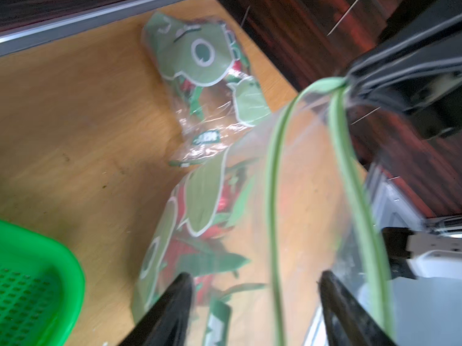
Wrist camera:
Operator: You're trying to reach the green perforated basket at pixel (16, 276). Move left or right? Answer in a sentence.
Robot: The lateral correction needed for the green perforated basket is to the left.
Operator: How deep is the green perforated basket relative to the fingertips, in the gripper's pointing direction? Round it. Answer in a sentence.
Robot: The along-axis distance from the fingertips to the green perforated basket works out to 4 inches.
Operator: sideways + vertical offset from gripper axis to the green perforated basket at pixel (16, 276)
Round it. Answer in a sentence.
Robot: Aligning the claw with the green perforated basket at pixel (16, 276) in gripper coordinates takes 12 inches left and 6 inches down.
